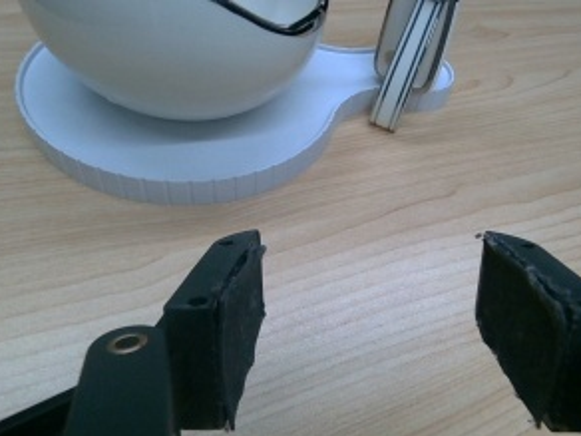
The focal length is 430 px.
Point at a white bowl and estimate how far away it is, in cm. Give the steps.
Pixel: (182, 58)
Opposite edges: (60, 59), (307, 59)
Span in the image = 307 - 60 = 247 px
True span ~ 10.4 cm
Depth = focal length * true span / span in the image = 430 * 10.4 / 247 = 18.1 cm
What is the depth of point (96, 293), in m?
0.17
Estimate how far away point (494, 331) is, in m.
0.09
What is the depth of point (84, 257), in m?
0.18
